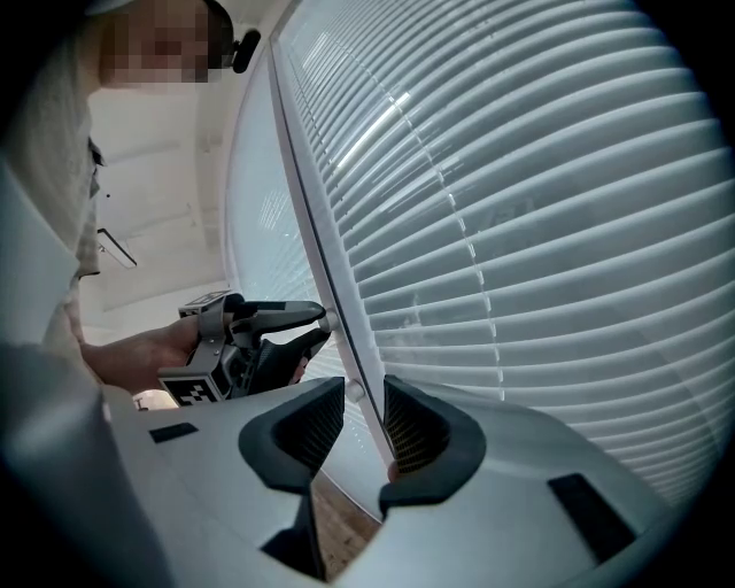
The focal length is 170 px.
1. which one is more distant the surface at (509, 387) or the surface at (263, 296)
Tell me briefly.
the surface at (263, 296)
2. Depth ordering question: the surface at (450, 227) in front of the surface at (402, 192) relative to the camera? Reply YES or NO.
YES
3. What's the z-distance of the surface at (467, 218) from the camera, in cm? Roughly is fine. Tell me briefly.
It's 12 cm away.
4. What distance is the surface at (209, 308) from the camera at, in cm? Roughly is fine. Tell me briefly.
15 cm.
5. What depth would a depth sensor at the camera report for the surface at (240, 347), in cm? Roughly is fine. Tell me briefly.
Estimated at 17 cm.
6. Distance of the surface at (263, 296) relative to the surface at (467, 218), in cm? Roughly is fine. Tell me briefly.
Best guess: 72 cm.
